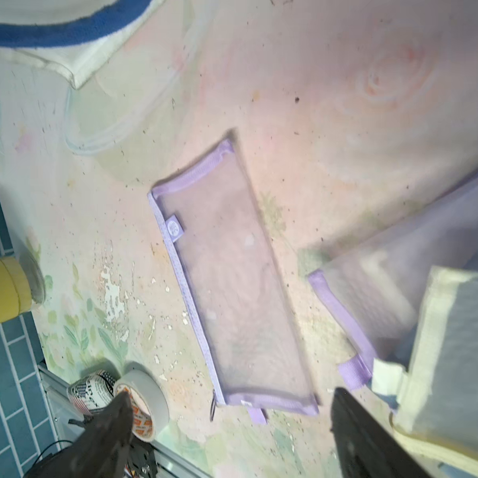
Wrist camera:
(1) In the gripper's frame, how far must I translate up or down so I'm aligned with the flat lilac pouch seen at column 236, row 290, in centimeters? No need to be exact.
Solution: Down: 6 cm.
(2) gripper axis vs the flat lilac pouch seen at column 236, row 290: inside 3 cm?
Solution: no
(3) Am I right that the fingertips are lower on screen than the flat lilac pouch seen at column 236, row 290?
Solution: Yes.
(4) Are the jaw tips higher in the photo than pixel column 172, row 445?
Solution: Yes.
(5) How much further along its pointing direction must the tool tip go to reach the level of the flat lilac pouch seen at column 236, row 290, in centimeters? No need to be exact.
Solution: Approx. 15 cm.
